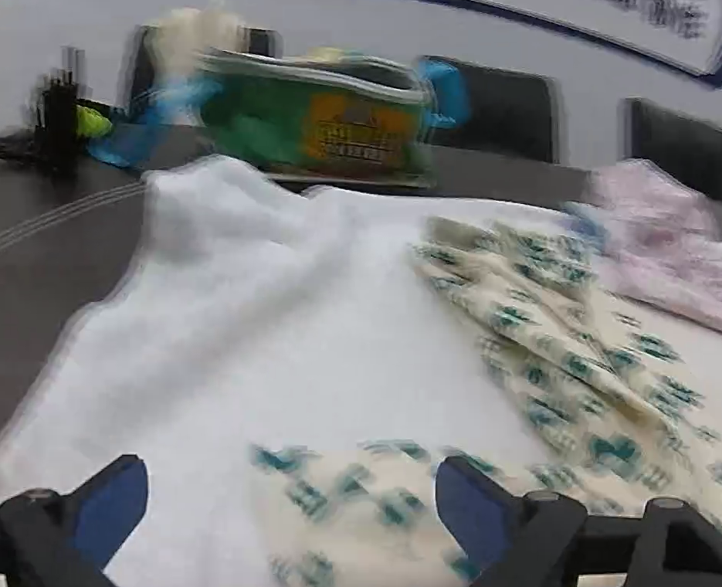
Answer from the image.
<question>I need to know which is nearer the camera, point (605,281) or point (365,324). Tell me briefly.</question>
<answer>Going with point (365,324).</answer>
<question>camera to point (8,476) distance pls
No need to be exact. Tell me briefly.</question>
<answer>Looks like 7 in.</answer>
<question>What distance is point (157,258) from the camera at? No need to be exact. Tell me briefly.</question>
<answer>15 in.</answer>
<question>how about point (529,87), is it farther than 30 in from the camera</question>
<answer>Yes</answer>
